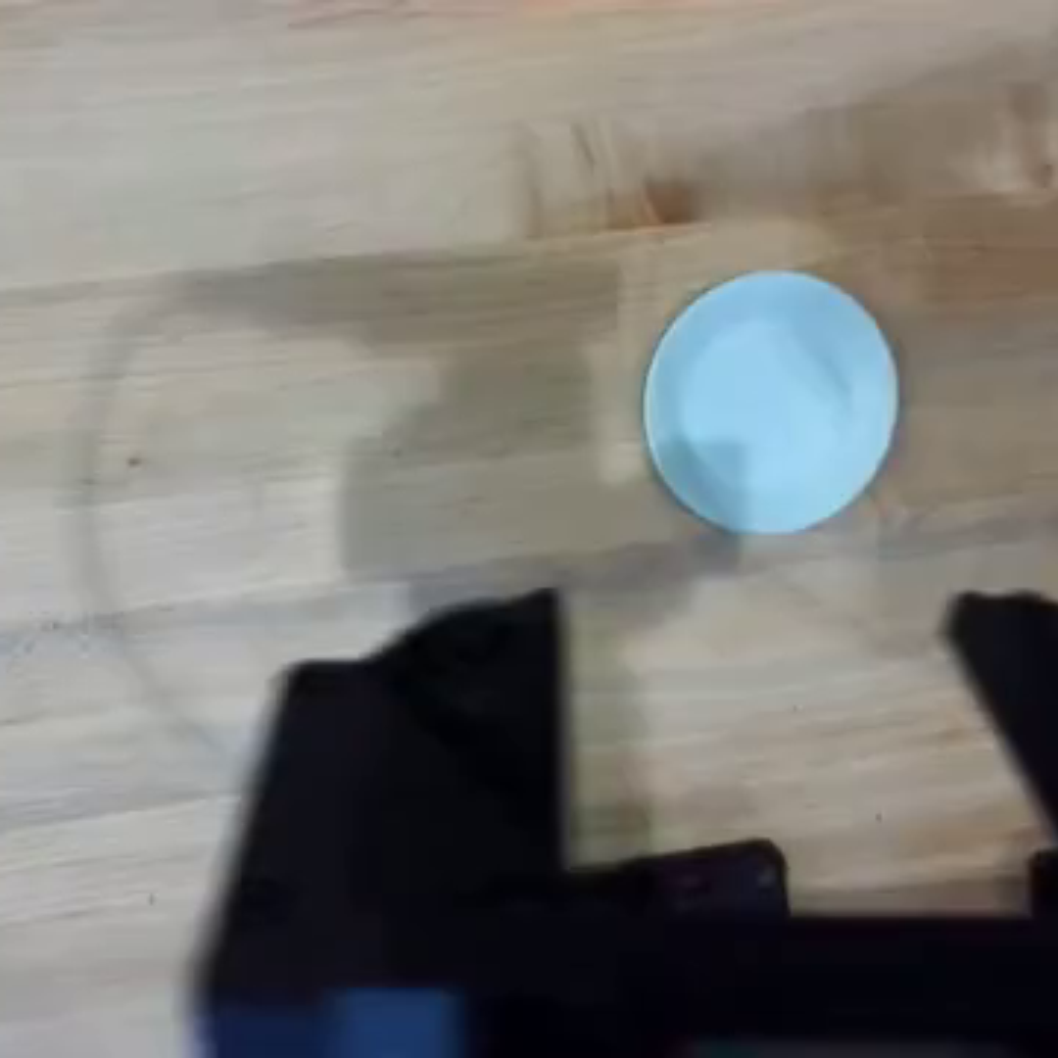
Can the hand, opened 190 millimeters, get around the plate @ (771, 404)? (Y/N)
Y.
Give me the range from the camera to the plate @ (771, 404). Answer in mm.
475
